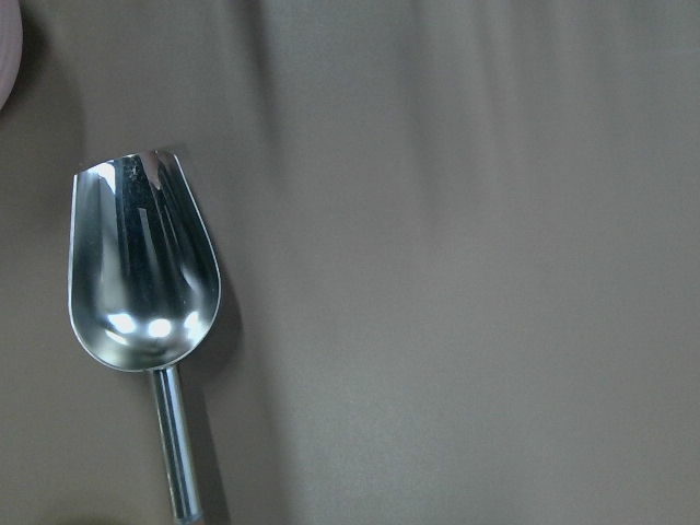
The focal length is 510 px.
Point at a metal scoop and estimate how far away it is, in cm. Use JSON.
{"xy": [142, 263], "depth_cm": 32.7}
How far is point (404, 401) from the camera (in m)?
0.362
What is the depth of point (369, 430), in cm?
36.2
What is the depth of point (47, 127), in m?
0.352
